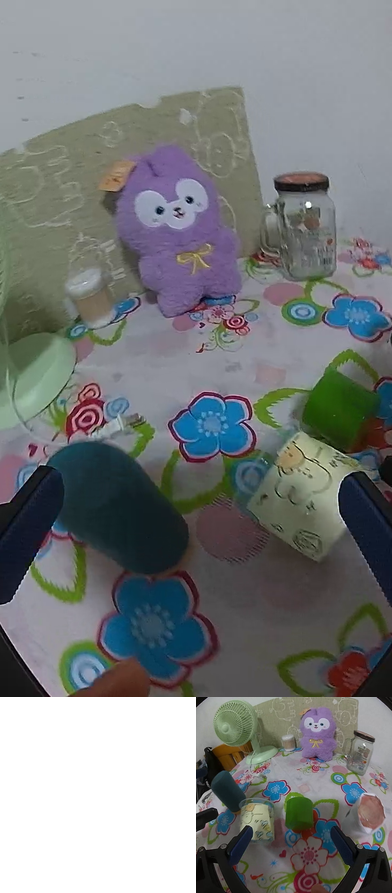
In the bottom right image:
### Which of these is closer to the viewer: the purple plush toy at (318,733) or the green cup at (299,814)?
green cup

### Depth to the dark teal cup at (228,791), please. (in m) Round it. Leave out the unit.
0.16

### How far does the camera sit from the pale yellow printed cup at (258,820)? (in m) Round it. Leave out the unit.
0.13

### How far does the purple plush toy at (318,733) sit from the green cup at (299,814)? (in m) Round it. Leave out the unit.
0.27

